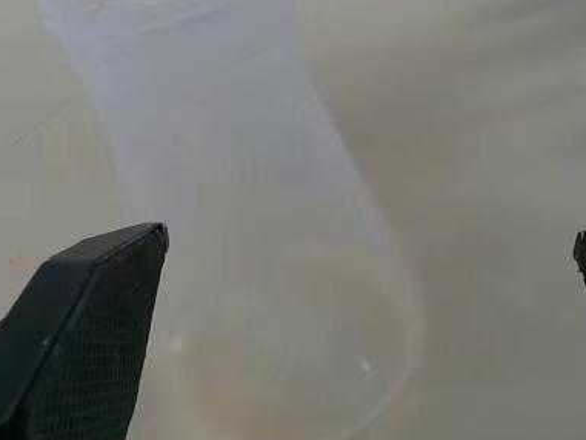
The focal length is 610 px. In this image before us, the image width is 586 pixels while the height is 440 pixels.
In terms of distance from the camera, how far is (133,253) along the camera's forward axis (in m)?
0.087

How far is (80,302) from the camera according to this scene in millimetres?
69

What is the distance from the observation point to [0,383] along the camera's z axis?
0.197 feet

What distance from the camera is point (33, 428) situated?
2.35 inches

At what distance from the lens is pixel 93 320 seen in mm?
71

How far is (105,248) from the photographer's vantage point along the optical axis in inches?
3.26

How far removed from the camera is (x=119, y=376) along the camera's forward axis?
7.9 cm
